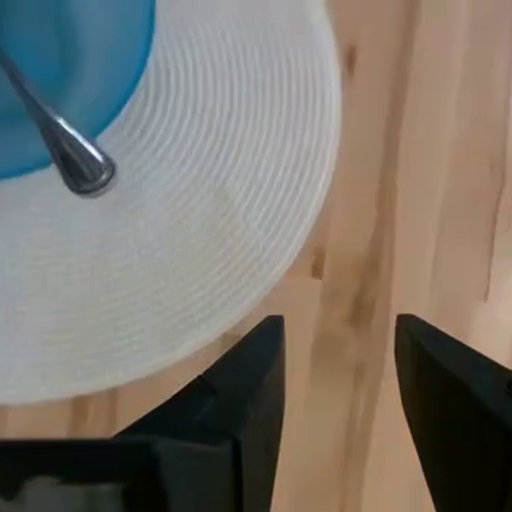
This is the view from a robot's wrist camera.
Prompt: quick check: the silver spoon left or right of the tool tip
Answer in a sentence.
Response: For alignment with the silver spoon, the direction of travel is left.

Prompt: How far does the hand need to go straight ahead to be even with the silver spoon? Roughly is fine. Answer in a sentence.
Response: Depth-wise, along the approach, the silver spoon lies in front of the fingers by 101 millimetres.

Prompt: Which way, up or down in its own camera frame, should the end effector shift to point directly at the silver spoon? Answer in a sentence.
Response: Going by the hand-eye camera, the hand must shift toward the silver spoon up.

